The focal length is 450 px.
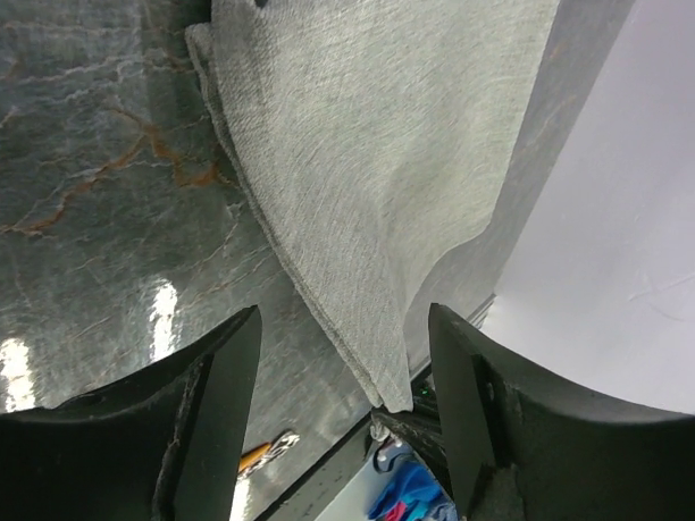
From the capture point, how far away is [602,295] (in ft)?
2.28

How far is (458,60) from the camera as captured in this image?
0.21m

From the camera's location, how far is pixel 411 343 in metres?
0.48

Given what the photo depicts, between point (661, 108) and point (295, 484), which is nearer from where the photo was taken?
point (295, 484)

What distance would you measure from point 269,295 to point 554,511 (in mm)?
159

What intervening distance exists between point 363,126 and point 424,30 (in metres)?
0.05

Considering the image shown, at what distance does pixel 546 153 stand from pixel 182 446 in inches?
23.10

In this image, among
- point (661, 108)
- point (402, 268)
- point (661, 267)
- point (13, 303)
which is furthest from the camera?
point (661, 267)

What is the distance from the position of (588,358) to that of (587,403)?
771mm

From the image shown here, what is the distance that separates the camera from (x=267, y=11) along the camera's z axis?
0.12 metres

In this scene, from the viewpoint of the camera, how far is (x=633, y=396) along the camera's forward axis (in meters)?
0.71

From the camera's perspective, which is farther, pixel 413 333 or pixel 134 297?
pixel 413 333

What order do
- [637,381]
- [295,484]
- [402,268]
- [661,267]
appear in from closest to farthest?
[402,268] < [295,484] < [661,267] < [637,381]

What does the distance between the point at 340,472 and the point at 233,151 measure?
44.2 centimetres

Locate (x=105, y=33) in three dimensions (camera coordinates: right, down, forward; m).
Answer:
(-0.055, -0.051, 0.099)

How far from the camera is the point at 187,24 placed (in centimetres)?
11.3

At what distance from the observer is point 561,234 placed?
0.70 metres

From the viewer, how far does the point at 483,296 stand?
2.338ft

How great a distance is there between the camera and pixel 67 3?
0.299ft

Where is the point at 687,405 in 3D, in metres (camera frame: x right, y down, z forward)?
(0.519, 0.222, 0.670)

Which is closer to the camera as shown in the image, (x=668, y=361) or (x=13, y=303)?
(x=13, y=303)

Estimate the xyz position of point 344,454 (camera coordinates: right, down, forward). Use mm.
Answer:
(-3, 205, 468)

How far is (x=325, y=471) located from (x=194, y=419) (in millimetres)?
394
